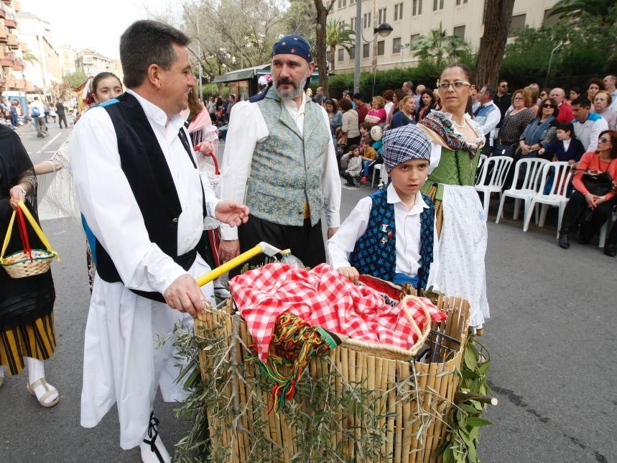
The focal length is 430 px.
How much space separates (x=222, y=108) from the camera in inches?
1102

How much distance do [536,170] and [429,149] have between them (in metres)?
5.90

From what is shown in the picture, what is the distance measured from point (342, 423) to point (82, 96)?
12.7 ft

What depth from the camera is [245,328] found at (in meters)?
1.49

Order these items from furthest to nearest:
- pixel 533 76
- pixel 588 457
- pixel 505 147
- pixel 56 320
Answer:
1. pixel 533 76
2. pixel 505 147
3. pixel 56 320
4. pixel 588 457

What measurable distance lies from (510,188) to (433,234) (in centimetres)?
575

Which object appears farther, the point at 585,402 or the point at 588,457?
the point at 585,402

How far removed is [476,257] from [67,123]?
42642 millimetres

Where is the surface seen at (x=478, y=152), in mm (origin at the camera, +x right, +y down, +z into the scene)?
(1286, -600, 3302)

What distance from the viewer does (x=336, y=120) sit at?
41.9 feet

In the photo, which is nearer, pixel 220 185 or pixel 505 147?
pixel 220 185

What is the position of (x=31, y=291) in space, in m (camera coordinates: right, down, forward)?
(-1.80, 0.39, 2.79)

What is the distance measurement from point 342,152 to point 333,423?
11.7m

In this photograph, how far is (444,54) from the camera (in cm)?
3160

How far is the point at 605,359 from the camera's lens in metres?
3.49

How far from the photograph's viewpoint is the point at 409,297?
1589 mm

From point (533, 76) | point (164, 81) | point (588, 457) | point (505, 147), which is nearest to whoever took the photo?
point (164, 81)

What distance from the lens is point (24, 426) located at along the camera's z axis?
2.69 m

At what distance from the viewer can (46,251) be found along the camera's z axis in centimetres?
277

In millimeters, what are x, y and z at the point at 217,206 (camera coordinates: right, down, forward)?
(-468, -127, 2220)

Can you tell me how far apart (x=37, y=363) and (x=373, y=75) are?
2810cm

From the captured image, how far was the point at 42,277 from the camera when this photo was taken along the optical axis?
284 cm

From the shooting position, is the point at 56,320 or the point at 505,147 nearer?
the point at 56,320
